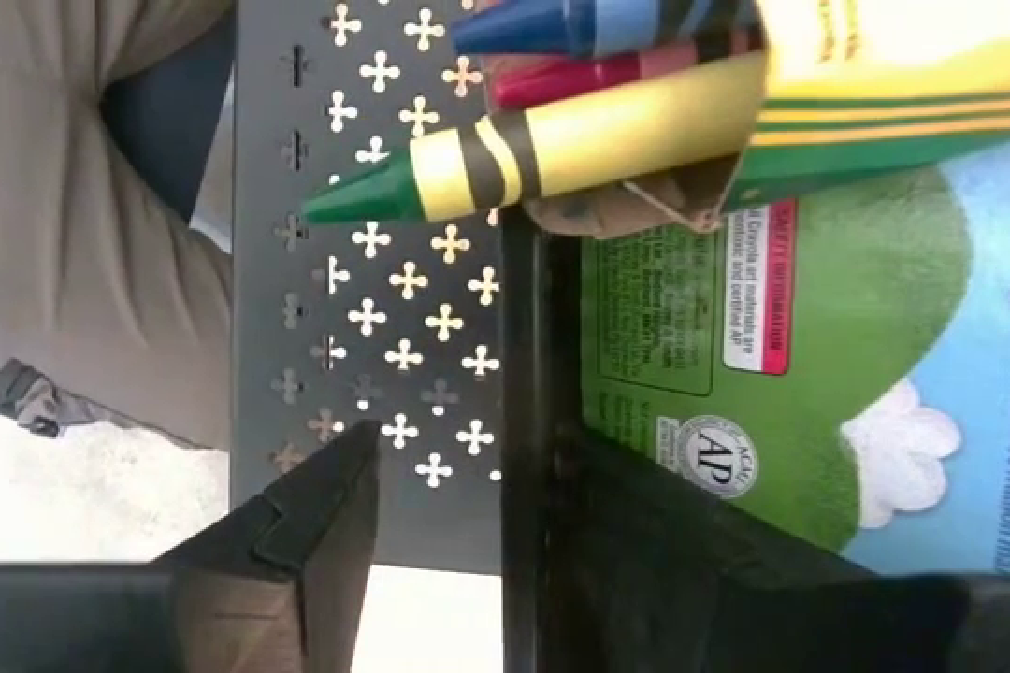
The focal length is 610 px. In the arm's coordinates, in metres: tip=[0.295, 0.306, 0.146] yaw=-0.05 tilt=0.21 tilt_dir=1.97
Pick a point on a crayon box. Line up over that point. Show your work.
Crayon box: pixel (803, 281)
Spot straight below the gripper: (482, 409)
Offset right in the picture ≈ 0.039 m
Offset up in the picture ≈ 0.031 m
Picture right, in the arm's axes = (cos(yaw), sin(yaw)) = (cos(-0.05), sin(-0.05)) = (0.999, -0.050)
Picture up, in the arm's axes = (-sin(yaw), cos(yaw)) = (0.050, 0.999)
Move = offset right × picture right + offset up × picture up = 0.039 × (0.999, -0.050) + 0.031 × (0.050, 0.999) = (0.041, 0.029) m
New position = tip + move = (0.295, 0.306) + (0.041, 0.029) = (0.336, 0.335) m
Distance to move = √(0.041² + 0.029²) = 0.050 m
Lined up already (within 0.02 m)? 0.050 ≥ 0.02, so no
